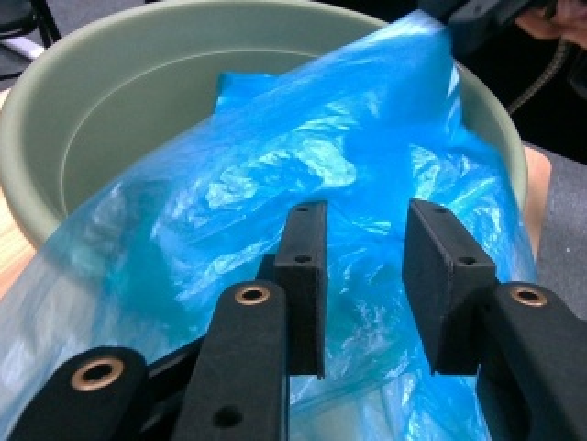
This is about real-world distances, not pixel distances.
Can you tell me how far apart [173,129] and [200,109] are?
0.02 meters

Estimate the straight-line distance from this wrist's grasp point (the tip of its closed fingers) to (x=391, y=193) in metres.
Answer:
0.06

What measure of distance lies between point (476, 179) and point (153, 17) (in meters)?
0.19

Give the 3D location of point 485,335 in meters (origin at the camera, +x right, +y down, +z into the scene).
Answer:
(0.037, 0.022, 0.073)

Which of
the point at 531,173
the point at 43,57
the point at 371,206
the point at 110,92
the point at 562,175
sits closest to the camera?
the point at 371,206

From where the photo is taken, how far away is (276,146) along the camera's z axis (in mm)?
164

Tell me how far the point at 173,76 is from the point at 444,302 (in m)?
0.22

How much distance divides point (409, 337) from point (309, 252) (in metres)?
0.07

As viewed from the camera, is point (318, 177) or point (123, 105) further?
point (123, 105)

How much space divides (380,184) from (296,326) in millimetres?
96

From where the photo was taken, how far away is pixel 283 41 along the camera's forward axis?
0.844ft

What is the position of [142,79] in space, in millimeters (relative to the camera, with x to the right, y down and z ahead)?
(-84, -79, 231)

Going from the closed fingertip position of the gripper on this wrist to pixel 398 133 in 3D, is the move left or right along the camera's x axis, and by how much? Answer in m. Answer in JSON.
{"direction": "right", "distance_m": 0.027}

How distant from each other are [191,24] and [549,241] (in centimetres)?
130.0

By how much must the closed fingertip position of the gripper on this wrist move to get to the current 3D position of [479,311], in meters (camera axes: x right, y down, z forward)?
(0.016, 0.010, -0.039)

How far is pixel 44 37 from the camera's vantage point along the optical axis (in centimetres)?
113.9

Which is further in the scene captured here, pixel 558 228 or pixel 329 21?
pixel 558 228

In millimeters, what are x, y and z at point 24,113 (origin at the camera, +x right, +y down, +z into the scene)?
(-101, -41, 159)

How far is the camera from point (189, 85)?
10.07 inches

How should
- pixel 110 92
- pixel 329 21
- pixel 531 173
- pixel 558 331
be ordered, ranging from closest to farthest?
pixel 558 331
pixel 110 92
pixel 329 21
pixel 531 173

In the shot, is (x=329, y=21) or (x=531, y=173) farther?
(x=531, y=173)

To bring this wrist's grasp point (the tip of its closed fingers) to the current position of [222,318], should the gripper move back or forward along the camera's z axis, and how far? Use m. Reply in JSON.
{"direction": "back", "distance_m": 0.045}

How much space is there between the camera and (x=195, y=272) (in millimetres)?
130

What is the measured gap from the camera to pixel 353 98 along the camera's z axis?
0.17m

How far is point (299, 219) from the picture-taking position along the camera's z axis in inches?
3.79

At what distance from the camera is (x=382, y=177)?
0.533ft

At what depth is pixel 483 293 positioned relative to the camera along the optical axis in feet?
0.24
